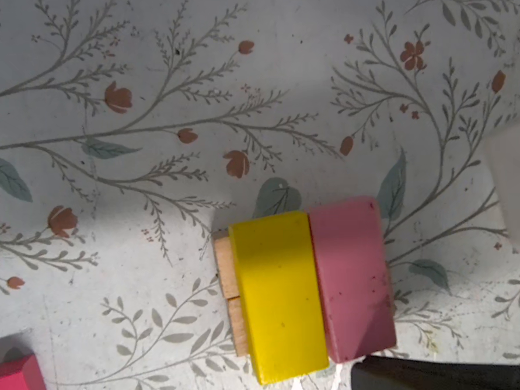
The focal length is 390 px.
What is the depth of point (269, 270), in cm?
15.3
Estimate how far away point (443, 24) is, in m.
0.188
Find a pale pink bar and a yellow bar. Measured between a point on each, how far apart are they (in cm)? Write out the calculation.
Pale pink bar: at (356, 292), depth ≈ 16.0 cm
Yellow bar: at (274, 260), depth ≈ 15.3 cm
Offset across the image ≈ 3.6 cm
Depth offset = 16.0 - 15.3 = 0.7 cm
Distance = sqrt(offset across the image^2 + depth offset^2) = sqrt(3.6^2 + 0.7^2) = 3.7 cm
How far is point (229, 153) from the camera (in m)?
0.175
